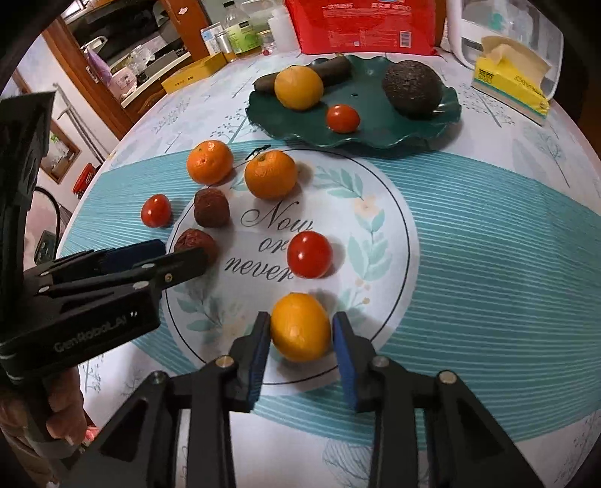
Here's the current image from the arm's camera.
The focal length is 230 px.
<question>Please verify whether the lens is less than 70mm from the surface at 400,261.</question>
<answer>nope</answer>
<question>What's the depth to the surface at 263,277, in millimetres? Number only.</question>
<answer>148</answer>
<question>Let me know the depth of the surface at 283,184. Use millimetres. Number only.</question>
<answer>154</answer>
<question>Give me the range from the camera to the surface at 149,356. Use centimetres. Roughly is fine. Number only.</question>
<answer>14</answer>
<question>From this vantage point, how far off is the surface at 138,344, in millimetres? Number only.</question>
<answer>149</answer>
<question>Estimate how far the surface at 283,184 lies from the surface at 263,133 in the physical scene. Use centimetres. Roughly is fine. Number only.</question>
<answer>11</answer>
